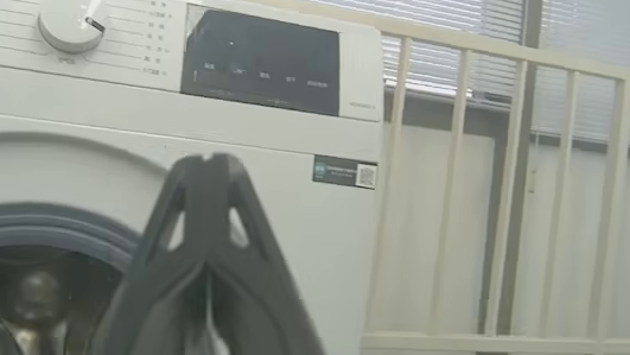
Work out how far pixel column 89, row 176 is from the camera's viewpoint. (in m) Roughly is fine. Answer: Approx. 0.44 meters
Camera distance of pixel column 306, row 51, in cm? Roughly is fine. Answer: Approx. 53 centimeters
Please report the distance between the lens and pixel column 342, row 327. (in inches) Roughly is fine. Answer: Approx. 22 inches
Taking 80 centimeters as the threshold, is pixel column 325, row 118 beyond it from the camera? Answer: Nope
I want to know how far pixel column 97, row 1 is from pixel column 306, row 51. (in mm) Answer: Approx. 190 millimeters
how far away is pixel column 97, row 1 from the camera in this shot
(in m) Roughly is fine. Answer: Approx. 0.44 meters
